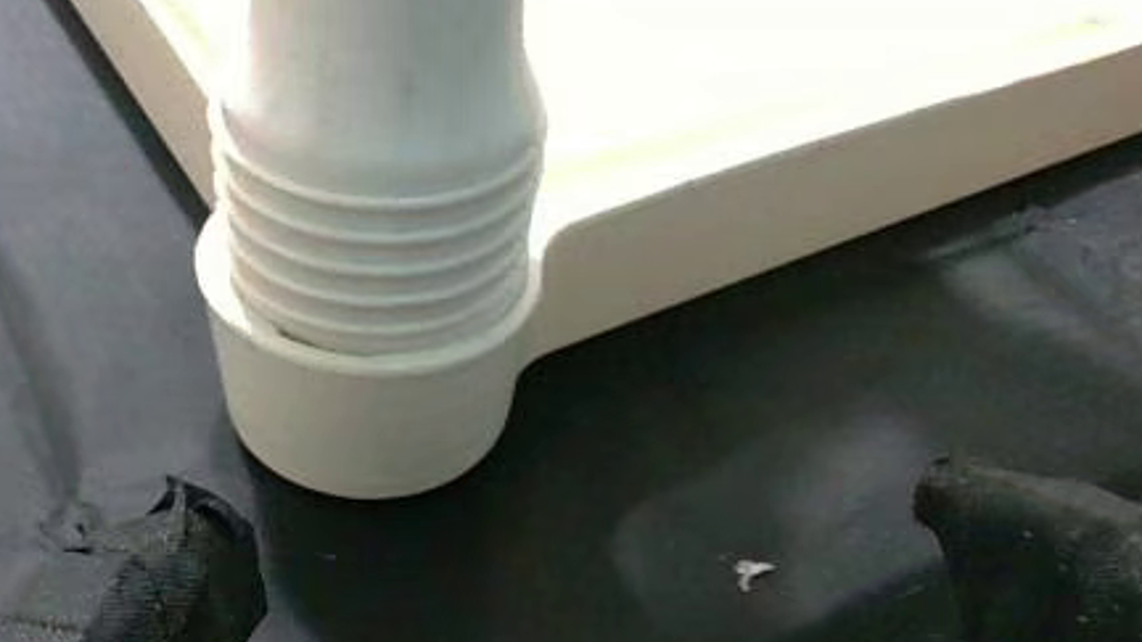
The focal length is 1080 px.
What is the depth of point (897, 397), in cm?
23.1
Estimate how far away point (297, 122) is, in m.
0.141
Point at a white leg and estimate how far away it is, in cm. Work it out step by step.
Pixel: (366, 281)
Endpoints: (219, 132), (541, 148)
Size in the image = √((541 - 219)² + (148 - 132)²) = 322 px
True size ≈ 4.5 cm
Depth = focal length · true size / size in the image = 1080 · 4.5 / 322 = 15.1 cm
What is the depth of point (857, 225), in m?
0.255
